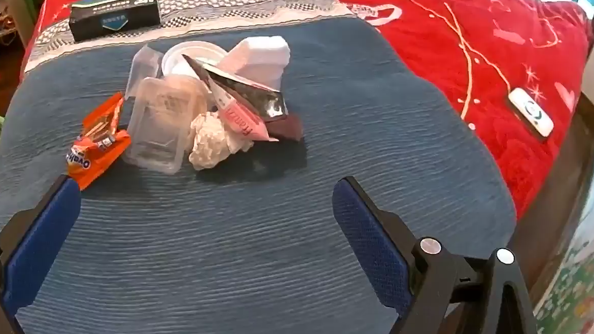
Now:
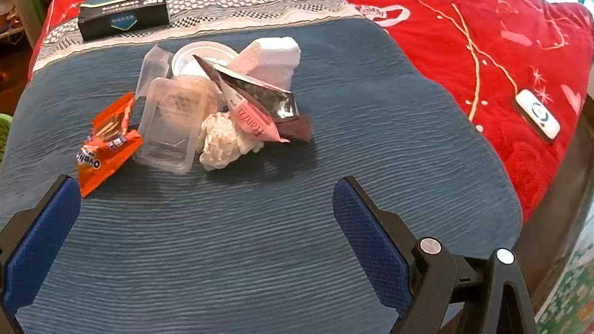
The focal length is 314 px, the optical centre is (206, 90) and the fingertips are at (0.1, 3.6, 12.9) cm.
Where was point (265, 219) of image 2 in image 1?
[255, 218]
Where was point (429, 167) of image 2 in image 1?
[421, 165]
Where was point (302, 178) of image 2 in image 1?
[292, 177]
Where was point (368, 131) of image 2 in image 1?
[359, 129]
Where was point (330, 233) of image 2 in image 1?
[322, 231]
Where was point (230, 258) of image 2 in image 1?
[220, 257]
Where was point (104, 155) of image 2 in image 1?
[93, 154]
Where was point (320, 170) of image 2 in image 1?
[310, 168]
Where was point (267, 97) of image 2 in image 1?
[256, 96]
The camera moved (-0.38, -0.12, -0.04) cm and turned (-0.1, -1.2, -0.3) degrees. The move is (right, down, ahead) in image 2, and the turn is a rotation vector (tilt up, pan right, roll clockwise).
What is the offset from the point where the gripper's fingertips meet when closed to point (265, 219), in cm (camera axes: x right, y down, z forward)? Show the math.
Same point in image 1: (255, 218)
Lens distortion: small
Corrected for the turn = (255, 218) rotated by (0.1, 1.2, 0.3) degrees = (261, 218)
Shift in x = 261 - 265 = -4 px, too small to triangulate
Estimated depth ≈ 25.4 cm
Right of the camera ≈ 5.1 cm
Down from the camera ≈ 11.3 cm
Offset = (right, down, depth) - fingertips = (5.1, 11.3, 25.4) - (0.1, 3.6, 12.9) = (5.0, 7.7, 12.5) cm
Is that point where the fingertips would close? no
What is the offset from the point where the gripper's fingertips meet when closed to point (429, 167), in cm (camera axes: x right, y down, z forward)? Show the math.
Same point in image 1: (421, 165)
Lens distortion: too large to triangulate
Estimated depth ≈ 25.7 cm
Right of the camera ≈ 23.1 cm
Down from the camera ≈ 8.0 cm
Offset = (right, down, depth) - fingertips = (23.1, 8.0, 25.7) - (0.1, 3.6, 12.9) = (23.0, 4.4, 12.8) cm
Is that point where the fingertips would close? no
